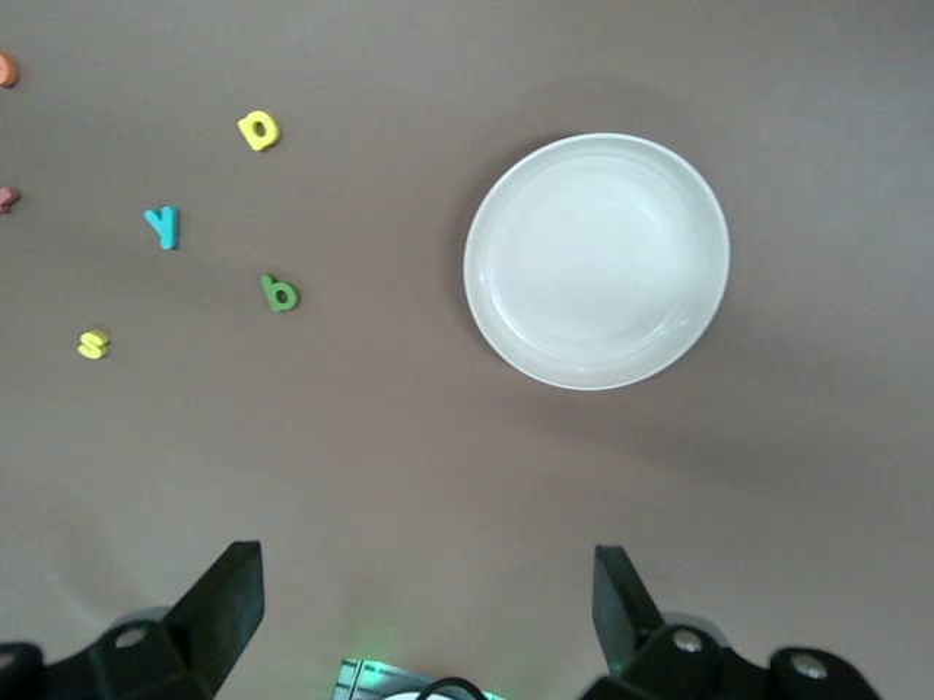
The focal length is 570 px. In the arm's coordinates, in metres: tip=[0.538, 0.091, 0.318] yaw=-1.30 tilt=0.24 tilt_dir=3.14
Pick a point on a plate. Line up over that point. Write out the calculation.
Plate: at (599, 251)
Going straight down, the gripper lands at: (477, 297)
Gap right in the image ≈ 0.095 m
Gap up in the image ≈ 0.033 m
Image right, in the arm's axes = (cos(yaw), sin(yaw)) = (cos(-1.30), sin(-1.30)) = (0.267, -0.964)
Image up, in the arm's axes = (-sin(yaw), cos(yaw)) = (0.964, 0.267)
Move = gap right × image right + gap up × image up = 0.095 × (0.267, -0.964) + 0.033 × (0.964, 0.267) = (0.057, -0.083) m
New position = tip + move = (0.538, 0.091) + (0.057, -0.083) = (0.595, 0.008) m
Distance to move = √(0.057² + (-0.083)²) = 0.101 m
Lined up already (within 0.02 m)? 0.101 ≥ 0.02, so no
